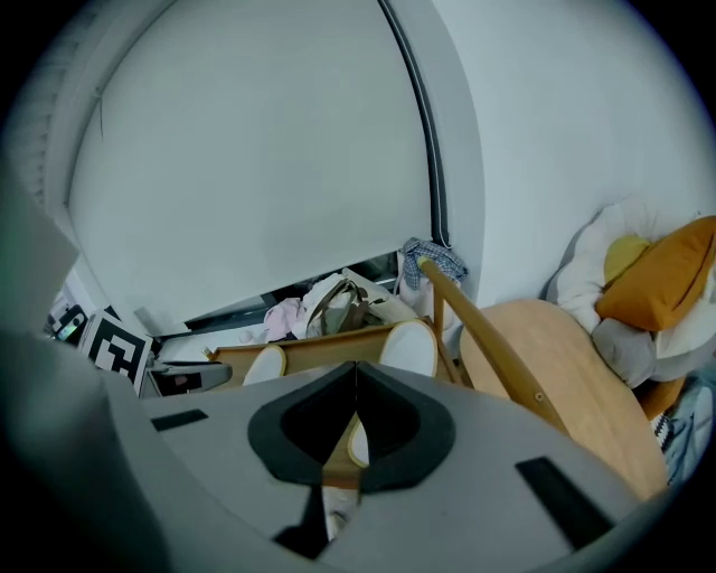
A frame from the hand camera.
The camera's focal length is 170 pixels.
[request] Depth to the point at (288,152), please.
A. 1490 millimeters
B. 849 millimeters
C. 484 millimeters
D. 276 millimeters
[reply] C
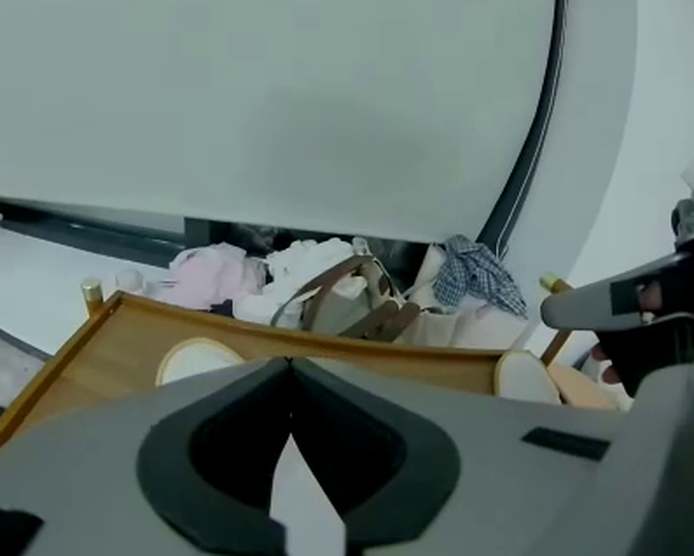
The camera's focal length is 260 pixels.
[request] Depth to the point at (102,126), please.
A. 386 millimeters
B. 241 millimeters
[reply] A
